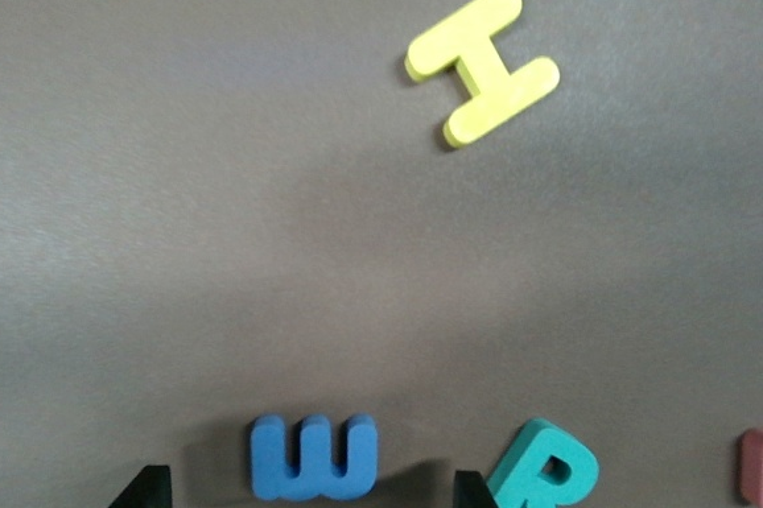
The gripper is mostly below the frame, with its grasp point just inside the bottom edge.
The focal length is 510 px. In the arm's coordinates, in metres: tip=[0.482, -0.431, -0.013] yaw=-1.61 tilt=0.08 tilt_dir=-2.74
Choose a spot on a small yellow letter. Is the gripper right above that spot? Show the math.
Small yellow letter: pixel (460, 41)
Spot straight below the gripper: (312, 497)
Gap right in the image ~ 0.042 m
Gap up in the image ~ 0.132 m
Image right, in the arm's axes = (cos(yaw), sin(yaw)) = (cos(-1.61), sin(-1.61)) = (-0.039, -0.999)
Image up, in the arm's axes = (-sin(yaw), cos(yaw)) = (0.999, -0.039)
Move = gap right * image right + gap up * image up = 0.042 * (-0.039, -0.999) + 0.132 * (0.999, -0.039) = (0.130, -0.047) m
Goal = tip + move = (0.482, -0.431) + (0.130, -0.047) = (0.612, -0.478) m
Length of the move = sqrt(0.130**2 + (-0.047)**2) = 0.138 m
Lined up (within 0.02 m)? 0.138 >= 0.02, so no
